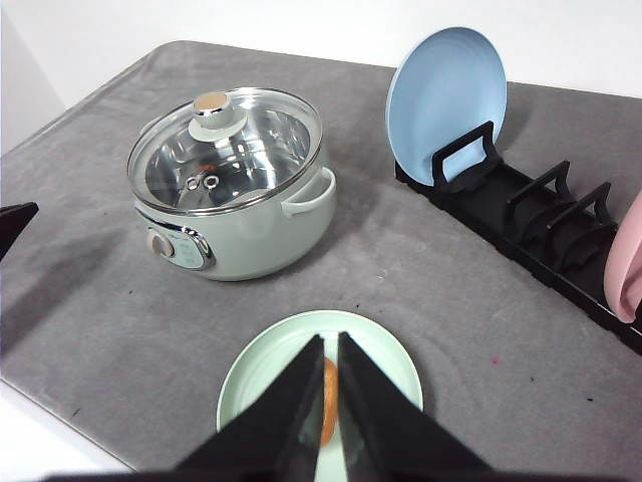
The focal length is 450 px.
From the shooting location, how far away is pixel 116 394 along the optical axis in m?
0.500

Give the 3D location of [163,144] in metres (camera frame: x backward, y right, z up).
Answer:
(-0.582, -0.213, 0.122)

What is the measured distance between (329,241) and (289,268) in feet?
0.220

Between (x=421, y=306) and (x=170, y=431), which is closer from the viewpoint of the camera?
(x=170, y=431)

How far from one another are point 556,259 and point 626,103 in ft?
1.260

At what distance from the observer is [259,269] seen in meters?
0.540

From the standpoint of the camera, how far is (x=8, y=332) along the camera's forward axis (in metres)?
0.574

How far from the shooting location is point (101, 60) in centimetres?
132.0

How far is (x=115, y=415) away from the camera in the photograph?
0.484 metres

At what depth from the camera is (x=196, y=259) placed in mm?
514

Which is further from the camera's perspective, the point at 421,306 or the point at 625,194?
the point at 625,194

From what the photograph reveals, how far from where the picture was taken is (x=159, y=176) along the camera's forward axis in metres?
0.564

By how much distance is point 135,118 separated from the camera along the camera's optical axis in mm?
887

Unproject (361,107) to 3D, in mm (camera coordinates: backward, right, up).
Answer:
(-818, 57, 237)

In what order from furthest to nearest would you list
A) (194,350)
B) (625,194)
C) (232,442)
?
1. (625,194)
2. (194,350)
3. (232,442)

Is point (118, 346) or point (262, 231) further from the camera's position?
point (118, 346)

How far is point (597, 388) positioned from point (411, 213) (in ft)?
0.973

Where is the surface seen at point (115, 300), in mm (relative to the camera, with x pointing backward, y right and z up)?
(-587, -275, -79)

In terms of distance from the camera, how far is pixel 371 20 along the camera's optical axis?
86.4 centimetres

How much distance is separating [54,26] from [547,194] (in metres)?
1.408

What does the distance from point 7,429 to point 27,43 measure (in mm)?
1385

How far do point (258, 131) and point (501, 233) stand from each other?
34.1cm

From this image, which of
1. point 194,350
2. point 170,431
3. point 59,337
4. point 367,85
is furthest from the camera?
point 367,85
